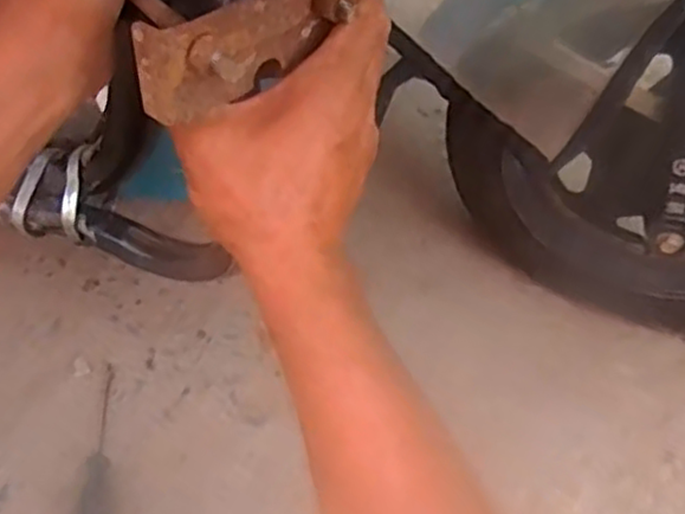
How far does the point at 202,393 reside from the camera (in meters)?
0.779

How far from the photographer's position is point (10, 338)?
2.573 feet

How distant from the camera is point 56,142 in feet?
1.838

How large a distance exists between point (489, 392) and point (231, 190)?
555 millimetres

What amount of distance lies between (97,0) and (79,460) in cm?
52.3

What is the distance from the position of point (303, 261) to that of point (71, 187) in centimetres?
27.5

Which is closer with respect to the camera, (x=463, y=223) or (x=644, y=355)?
(x=644, y=355)

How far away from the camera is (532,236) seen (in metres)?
0.883

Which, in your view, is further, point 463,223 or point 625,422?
point 463,223

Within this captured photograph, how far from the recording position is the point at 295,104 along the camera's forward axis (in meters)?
0.341

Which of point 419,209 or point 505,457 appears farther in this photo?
point 419,209

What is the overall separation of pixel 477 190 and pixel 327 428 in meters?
0.584

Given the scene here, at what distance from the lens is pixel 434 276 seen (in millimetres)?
897

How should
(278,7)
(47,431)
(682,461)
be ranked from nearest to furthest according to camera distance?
1. (278,7)
2. (47,431)
3. (682,461)

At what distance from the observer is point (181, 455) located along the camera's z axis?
738 millimetres

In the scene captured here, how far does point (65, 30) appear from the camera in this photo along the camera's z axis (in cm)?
30.9

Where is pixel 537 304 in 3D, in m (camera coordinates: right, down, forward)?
(0.223, 0.054, 0.912)

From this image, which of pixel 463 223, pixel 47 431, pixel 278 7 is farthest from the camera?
pixel 463 223

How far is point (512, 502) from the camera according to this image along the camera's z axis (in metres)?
0.764

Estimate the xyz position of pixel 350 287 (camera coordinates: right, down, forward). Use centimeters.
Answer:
(0.3, 1.3, 34.5)

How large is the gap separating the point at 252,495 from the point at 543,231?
16.57 inches

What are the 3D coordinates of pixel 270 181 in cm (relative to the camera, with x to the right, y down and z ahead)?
(-3.2, -3.3, 33.9)

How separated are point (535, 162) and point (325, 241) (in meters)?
0.519
